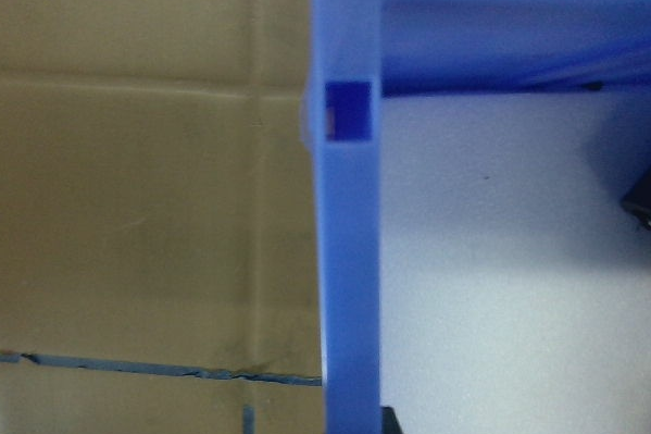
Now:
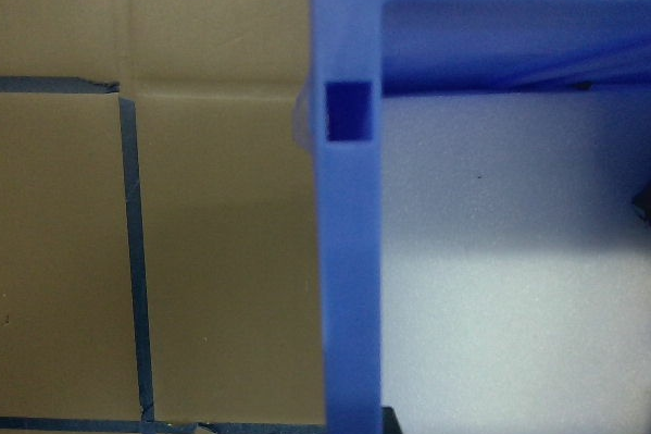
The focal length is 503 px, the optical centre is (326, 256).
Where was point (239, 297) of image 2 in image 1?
[55, 244]
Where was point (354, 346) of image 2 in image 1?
moved
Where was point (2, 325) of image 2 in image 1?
out of view
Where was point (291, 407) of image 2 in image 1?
[102, 343]
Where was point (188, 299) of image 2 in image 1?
[13, 244]
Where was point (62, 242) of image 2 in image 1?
out of view
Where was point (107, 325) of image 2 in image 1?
out of view
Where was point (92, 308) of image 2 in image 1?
out of view
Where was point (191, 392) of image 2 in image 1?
[17, 326]
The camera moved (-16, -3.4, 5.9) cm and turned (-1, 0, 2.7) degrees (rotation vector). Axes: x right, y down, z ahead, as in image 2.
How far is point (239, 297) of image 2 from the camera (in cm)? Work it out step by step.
Match in image 1: (55, 244)
Lens distortion: small
Without the rotation = (55, 244) rotated by (1, 0, -2.7) degrees = (54, 248)
Disparity in x = 54 − 239 = -185 px
Pixels from centre = 54 − 326 = -272 px
Depth = (focal length × move right − pixels from centre × move ahead) / disparity = (503 × (-16) − (-272) × 5.9) / (-185) = (-8048 − (-1604.8)) / (-185) = -6443.2 / (-185) = 34.8 cm
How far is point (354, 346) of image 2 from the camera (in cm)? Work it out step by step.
Match in image 1: it moved, so can't triangulate
Depth ≈ 10.0 cm
